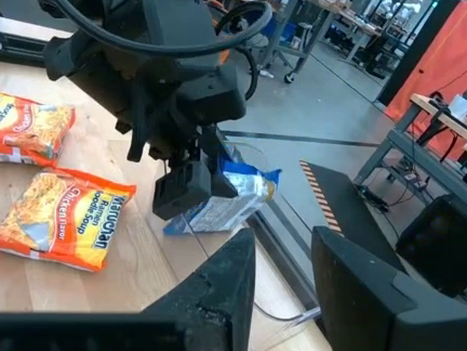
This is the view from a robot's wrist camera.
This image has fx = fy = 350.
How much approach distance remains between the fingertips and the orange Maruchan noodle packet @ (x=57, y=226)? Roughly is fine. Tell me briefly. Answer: Approx. 22 centimetres.
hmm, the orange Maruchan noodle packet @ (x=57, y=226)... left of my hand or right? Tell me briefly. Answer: Left, as far as I can tell.
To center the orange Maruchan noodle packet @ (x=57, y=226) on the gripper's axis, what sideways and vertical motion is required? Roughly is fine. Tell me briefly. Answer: You'd move 20 centimetres to the left and 11 centimetres down.
